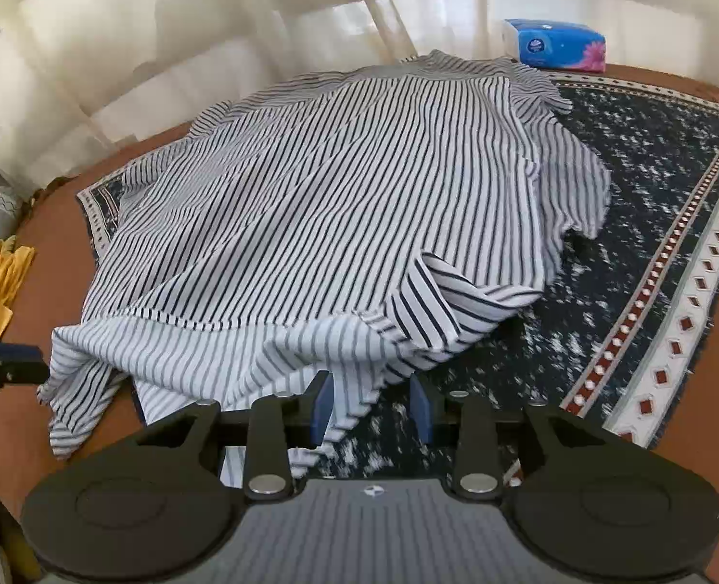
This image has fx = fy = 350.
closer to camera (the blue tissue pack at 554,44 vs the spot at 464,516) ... spot at 464,516
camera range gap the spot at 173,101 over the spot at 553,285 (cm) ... 31
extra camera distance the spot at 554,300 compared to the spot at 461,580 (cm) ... 16
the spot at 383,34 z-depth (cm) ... 42
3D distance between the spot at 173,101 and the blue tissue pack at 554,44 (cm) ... 60
